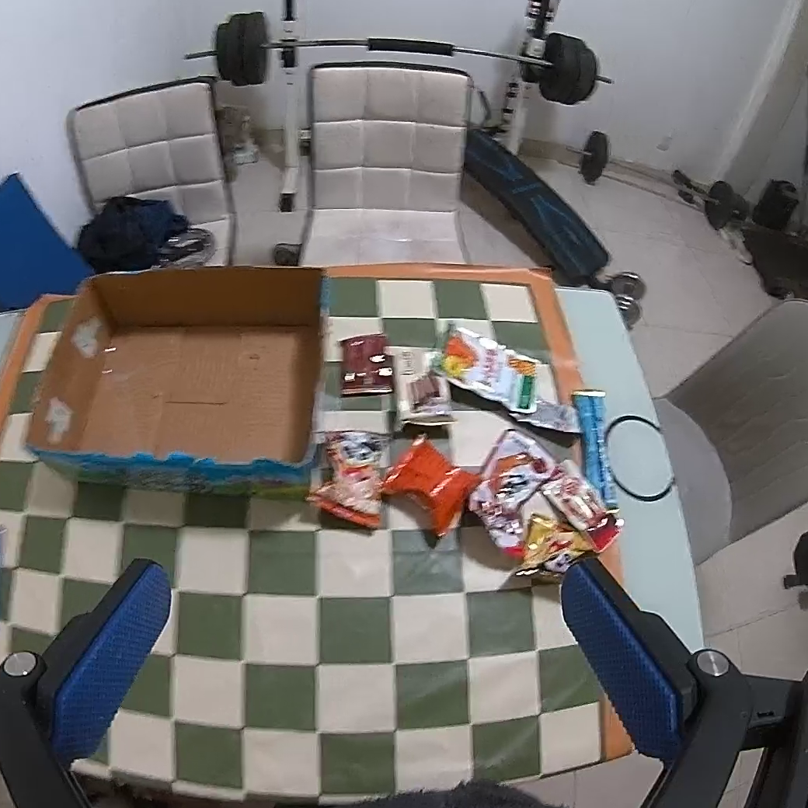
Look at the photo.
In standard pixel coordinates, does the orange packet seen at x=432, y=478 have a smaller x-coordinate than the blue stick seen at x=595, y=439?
yes

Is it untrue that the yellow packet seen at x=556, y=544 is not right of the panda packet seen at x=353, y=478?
yes

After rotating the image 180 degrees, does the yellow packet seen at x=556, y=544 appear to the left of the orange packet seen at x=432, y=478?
yes

